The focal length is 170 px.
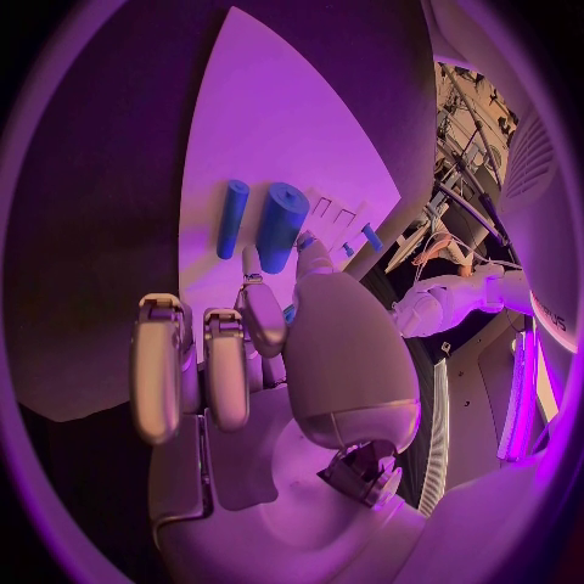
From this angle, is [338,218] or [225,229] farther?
[338,218]

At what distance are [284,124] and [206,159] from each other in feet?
0.173

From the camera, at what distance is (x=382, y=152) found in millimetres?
154

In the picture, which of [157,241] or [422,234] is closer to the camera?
[157,241]

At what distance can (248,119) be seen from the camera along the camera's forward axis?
7.3cm

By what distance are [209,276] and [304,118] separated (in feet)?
0.444

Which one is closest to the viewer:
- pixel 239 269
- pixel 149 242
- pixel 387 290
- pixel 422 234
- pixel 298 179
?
pixel 149 242

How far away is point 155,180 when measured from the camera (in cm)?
6.7

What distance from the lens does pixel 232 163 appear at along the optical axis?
0.290 feet

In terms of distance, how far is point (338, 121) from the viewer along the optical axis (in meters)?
0.101

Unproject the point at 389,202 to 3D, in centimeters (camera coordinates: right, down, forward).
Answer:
(20.7, -14.4, 27.5)

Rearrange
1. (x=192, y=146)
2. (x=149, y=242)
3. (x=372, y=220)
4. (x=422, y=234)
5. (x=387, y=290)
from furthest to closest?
(x=387, y=290) > (x=422, y=234) > (x=372, y=220) > (x=149, y=242) > (x=192, y=146)

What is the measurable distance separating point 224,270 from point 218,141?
0.329ft

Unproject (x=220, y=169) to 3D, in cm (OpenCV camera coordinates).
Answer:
(-4.1, -6.0, 8.6)

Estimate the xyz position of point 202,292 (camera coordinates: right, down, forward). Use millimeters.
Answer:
(-88, 1, 157)

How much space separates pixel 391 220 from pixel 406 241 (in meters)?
1.351

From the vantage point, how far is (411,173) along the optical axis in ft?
0.782

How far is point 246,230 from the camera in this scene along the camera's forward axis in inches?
5.39

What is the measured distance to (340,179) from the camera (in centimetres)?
15.4

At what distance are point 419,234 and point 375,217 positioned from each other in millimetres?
1521

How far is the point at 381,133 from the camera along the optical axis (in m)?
0.130

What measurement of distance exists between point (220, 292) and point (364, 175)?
0.206 m

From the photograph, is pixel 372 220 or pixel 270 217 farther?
pixel 372 220
